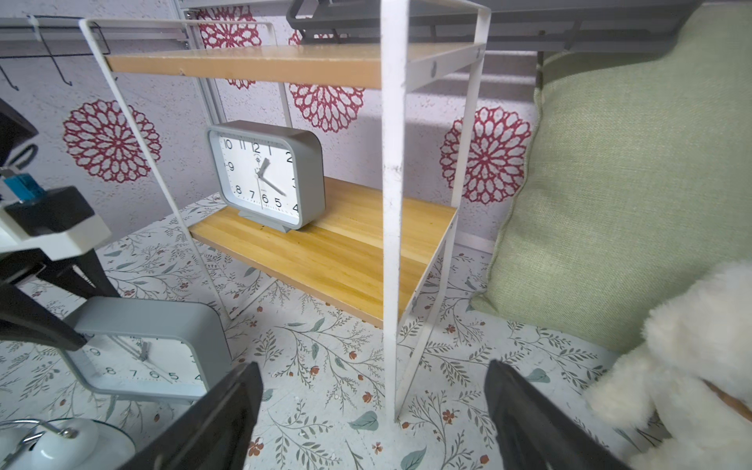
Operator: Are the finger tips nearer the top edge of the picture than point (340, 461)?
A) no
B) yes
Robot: B) yes
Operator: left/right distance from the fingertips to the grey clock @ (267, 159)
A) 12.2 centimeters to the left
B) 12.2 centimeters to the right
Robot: A) 12.2 centimeters to the left
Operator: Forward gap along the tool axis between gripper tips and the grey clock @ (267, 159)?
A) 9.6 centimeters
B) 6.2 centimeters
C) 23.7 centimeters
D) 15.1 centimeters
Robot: C) 23.7 centimeters
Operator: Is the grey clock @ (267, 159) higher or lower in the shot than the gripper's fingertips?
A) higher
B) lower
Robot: A) higher
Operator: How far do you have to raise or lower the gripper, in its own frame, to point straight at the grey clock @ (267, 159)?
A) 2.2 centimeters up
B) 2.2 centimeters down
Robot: A) 2.2 centimeters up
